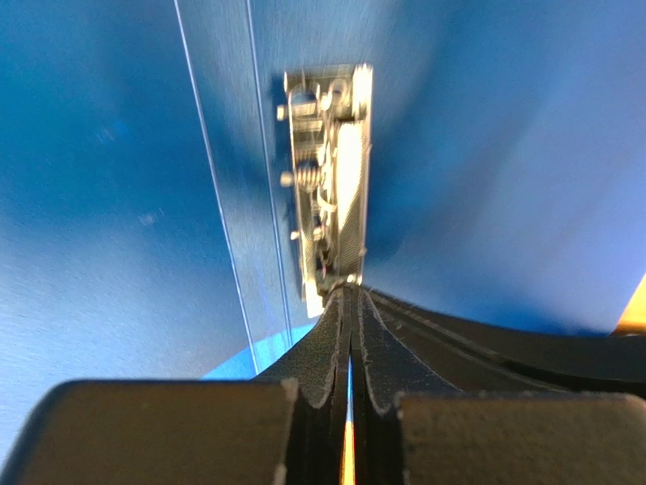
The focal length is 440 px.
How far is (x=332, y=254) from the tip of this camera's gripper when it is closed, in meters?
0.034

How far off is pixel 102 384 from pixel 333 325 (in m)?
0.077

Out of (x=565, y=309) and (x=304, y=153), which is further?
(x=565, y=309)

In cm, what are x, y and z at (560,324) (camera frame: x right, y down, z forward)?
(16.8, 5.8, 29.6)

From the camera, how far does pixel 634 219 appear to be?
0.247 m

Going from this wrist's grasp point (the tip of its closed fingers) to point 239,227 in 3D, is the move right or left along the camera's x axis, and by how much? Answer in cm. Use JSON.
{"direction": "left", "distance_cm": 4.1}

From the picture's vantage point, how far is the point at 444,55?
0.149m

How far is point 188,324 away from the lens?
188 mm

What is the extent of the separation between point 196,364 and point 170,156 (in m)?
0.105

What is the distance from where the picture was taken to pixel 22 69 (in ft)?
0.383

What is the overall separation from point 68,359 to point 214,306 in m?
0.059

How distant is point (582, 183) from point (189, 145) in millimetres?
188

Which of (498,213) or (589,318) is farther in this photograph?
(589,318)

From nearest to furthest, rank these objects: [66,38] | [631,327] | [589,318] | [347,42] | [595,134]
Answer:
[66,38]
[347,42]
[595,134]
[589,318]
[631,327]

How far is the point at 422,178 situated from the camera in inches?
7.04

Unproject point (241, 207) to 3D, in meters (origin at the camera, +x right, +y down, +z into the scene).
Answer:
(-0.029, -0.013, 0.161)

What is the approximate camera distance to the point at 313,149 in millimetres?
153

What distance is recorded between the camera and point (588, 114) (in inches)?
7.30

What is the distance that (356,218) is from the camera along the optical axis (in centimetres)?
16.9

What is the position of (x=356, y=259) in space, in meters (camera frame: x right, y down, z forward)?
(0.014, 0.007, 0.181)

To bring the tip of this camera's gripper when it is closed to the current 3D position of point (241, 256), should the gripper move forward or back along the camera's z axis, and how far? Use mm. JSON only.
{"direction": "forward", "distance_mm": 26}

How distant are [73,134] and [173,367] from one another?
0.369ft

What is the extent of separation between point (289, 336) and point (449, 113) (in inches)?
4.88

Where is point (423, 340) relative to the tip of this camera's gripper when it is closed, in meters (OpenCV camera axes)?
(0.026, 0.014, 0.003)

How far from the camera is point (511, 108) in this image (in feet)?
0.562

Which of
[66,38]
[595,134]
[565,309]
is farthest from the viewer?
[565,309]

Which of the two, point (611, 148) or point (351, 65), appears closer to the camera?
point (351, 65)
